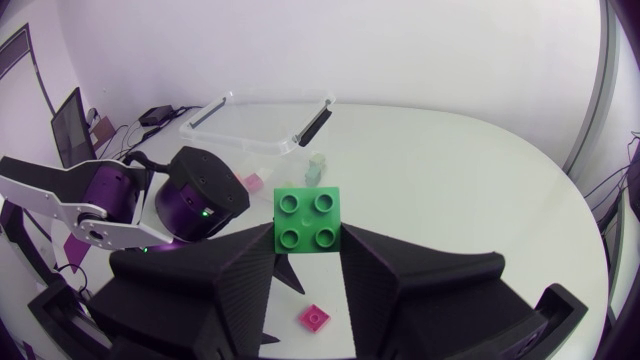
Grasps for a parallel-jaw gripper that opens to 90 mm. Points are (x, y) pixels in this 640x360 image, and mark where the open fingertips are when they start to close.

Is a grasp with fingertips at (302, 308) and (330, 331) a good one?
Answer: Yes

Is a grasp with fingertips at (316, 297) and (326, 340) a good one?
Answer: Yes

